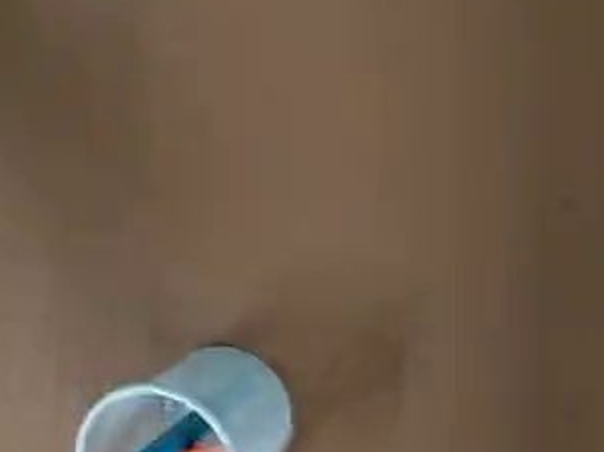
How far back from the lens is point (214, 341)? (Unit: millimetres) 458 millimetres, roughly.
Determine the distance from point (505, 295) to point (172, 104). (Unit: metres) Around 0.216 metres, point to point.
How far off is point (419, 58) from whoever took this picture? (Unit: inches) I'd estimate 16.3 inches.
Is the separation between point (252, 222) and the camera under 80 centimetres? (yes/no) yes
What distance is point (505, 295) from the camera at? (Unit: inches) 16.2 inches.
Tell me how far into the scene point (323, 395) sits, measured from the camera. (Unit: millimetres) About 442 millimetres.
